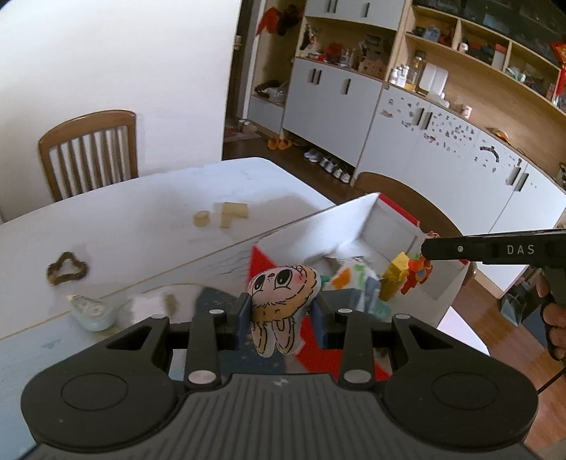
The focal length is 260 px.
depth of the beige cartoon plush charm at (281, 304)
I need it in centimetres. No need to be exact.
13 cm
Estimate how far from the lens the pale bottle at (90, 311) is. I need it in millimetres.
271 mm
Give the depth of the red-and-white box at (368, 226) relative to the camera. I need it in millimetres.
507 mm
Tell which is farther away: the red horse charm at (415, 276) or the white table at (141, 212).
the white table
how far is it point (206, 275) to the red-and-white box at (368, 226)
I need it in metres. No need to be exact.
0.32 m
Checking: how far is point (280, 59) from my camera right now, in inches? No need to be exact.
103 in
